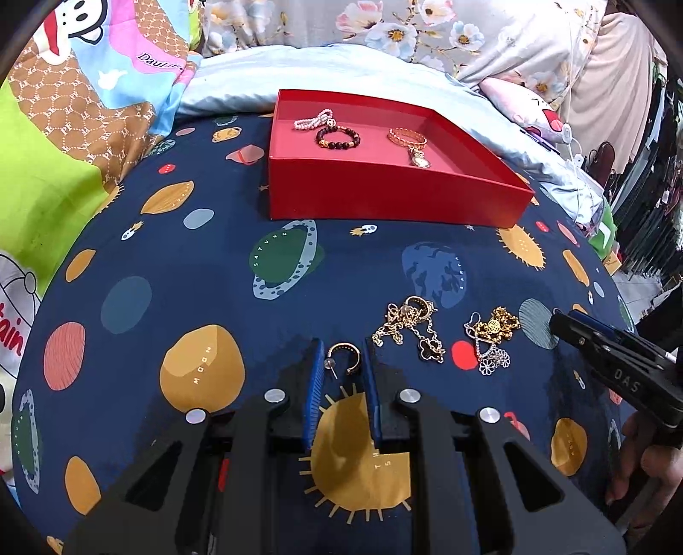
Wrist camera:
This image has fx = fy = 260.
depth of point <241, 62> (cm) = 52
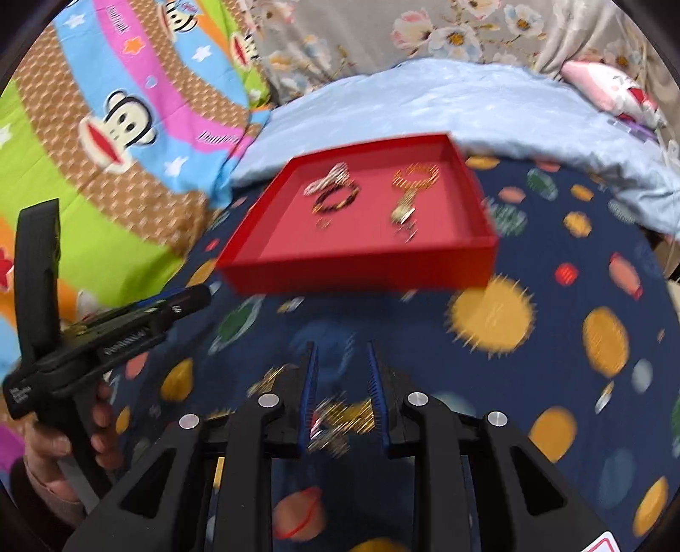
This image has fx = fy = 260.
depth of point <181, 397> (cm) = 20
